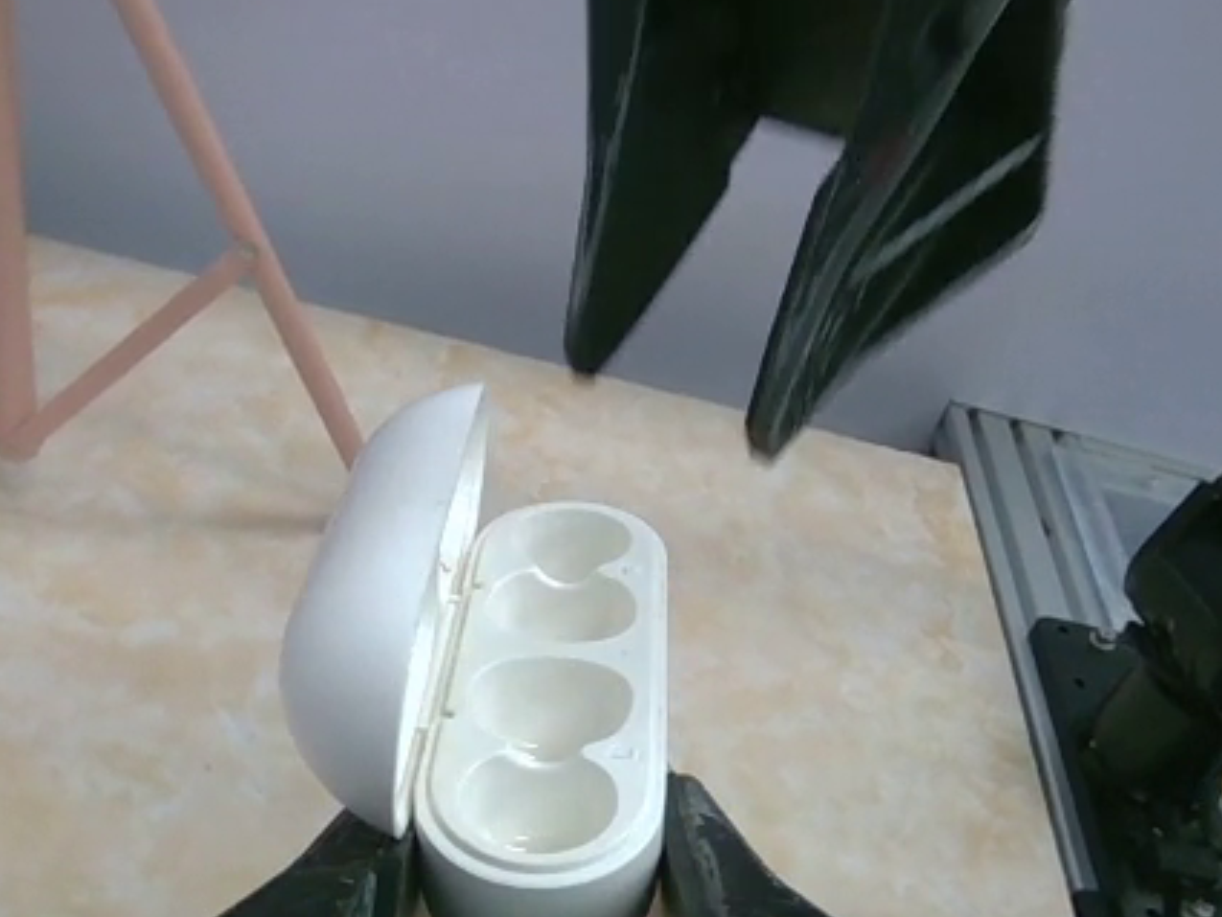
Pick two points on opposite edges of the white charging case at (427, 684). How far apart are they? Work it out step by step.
True size ≈ 4.0 cm
Opposite edges: (280, 684), (665, 684)
Size in the image = 665 - 280 = 385 px
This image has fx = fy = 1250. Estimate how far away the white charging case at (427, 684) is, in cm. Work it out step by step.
Depth = focal length × true size / size in the image = 1250 × 4.0 / 385 = 13.0 cm
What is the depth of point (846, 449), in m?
0.760
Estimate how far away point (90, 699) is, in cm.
49.8
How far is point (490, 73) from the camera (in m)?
0.705
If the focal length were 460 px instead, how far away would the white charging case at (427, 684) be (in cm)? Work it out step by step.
Depth = focal length × true size / size in the image = 460 × 4.0 / 385 = 4.8 cm
